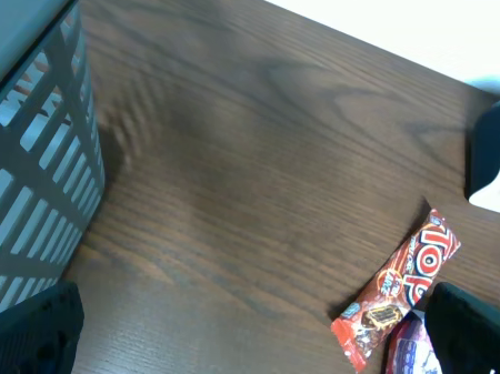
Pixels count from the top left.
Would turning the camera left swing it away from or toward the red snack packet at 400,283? Away from.
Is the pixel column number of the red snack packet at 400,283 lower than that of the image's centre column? No.
